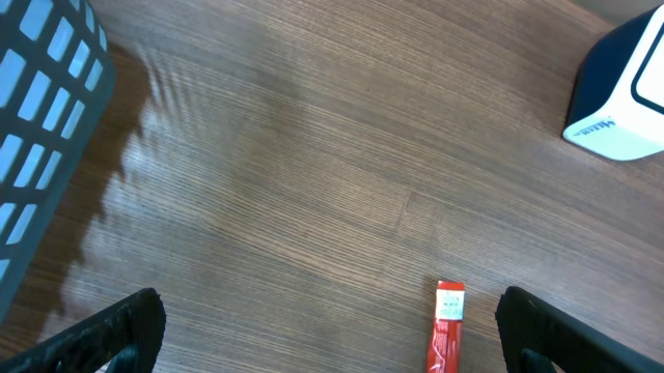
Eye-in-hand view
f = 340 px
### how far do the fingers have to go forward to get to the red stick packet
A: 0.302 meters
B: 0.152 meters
B

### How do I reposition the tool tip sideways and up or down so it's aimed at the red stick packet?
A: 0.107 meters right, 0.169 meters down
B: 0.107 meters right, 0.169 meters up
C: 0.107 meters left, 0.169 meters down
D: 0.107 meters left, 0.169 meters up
A

